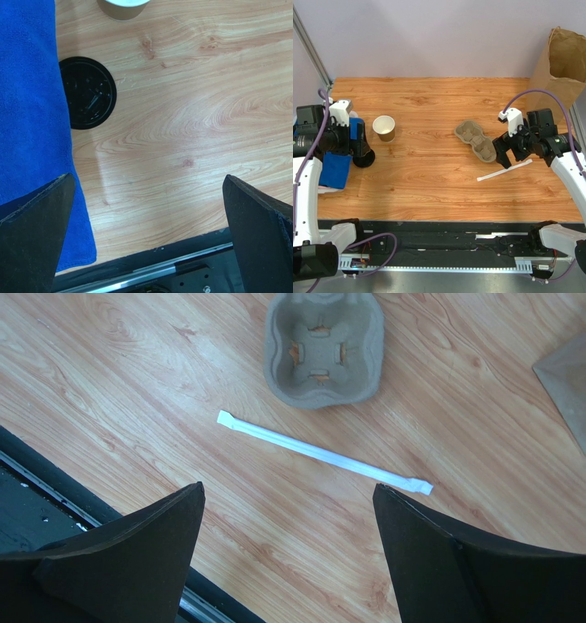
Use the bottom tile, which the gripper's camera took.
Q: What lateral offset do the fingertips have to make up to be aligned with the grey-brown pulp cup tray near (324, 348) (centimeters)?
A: Probably 3.5 centimeters to the right.
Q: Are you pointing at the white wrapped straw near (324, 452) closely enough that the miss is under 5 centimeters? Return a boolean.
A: False
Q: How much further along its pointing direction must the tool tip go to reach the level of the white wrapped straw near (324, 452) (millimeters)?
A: About 120 millimeters along the axis.
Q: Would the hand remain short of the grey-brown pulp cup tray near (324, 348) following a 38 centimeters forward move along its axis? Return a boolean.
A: False
